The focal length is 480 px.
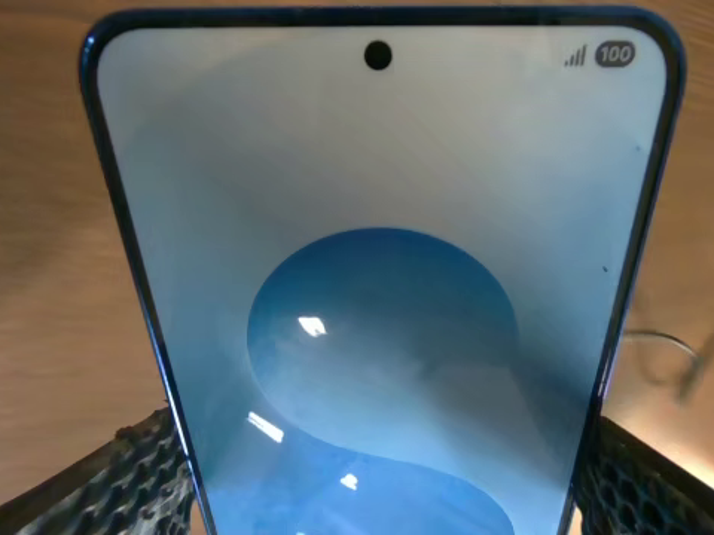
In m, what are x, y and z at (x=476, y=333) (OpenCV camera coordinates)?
(0.020, 0.011, 0.078)

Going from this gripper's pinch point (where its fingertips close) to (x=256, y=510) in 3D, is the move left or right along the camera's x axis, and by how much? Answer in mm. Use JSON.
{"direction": "left", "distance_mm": 26}

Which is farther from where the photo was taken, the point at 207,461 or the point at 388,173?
the point at 207,461

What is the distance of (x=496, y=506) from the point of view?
0.305 feet

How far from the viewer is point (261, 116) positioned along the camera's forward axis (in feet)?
0.219

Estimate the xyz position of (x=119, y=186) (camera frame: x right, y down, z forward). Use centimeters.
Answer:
(-3.4, -1.2, 7.2)

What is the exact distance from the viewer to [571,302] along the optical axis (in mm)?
74

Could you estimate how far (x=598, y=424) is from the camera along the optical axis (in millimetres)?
84

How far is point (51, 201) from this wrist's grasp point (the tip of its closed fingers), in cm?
12.2

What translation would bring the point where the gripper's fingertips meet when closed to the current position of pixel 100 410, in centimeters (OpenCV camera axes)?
(-10.0, 1.8, 8.7)

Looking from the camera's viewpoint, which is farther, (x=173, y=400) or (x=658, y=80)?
(x=173, y=400)

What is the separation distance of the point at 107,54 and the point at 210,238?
0.027m

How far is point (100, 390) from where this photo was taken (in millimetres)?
179

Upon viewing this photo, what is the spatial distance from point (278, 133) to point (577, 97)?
4.0cm

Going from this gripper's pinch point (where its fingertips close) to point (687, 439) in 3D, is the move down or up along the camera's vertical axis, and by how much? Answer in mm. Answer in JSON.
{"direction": "down", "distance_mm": 146}

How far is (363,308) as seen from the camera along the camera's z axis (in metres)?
0.078

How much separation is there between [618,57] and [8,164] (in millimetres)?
152

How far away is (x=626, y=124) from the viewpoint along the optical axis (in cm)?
6.2

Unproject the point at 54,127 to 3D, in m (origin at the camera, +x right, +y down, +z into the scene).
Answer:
(-0.084, -0.039, 0.141)

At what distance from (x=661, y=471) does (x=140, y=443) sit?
80 mm

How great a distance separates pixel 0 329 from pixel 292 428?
0.120 meters

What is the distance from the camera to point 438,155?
6.7cm

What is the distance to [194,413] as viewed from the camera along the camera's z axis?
0.287ft

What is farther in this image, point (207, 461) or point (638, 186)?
point (207, 461)

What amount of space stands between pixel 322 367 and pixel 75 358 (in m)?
0.125
